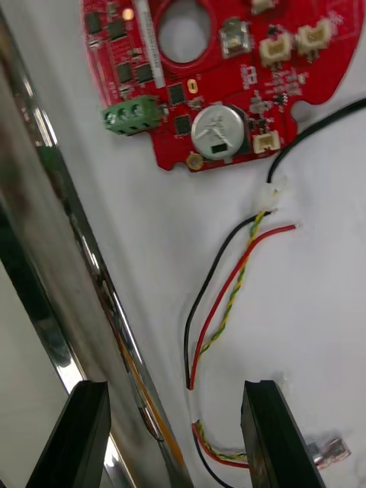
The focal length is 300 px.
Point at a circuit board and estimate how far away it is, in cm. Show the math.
Position in the image: (220, 76)
Opposite edges: (97, 86), (338, 86)
Apparent size = 338 - 97 = 241 px
Physical size ≈ 8.2 cm
Distance from the camera = focal length * physical size / apparent size = 300 * 8.2 / 241 = 10.2 cm
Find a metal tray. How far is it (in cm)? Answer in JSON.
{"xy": [46, 229], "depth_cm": 11.4}
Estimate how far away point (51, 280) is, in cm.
11.4
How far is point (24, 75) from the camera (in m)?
0.11
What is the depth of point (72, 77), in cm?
11.3
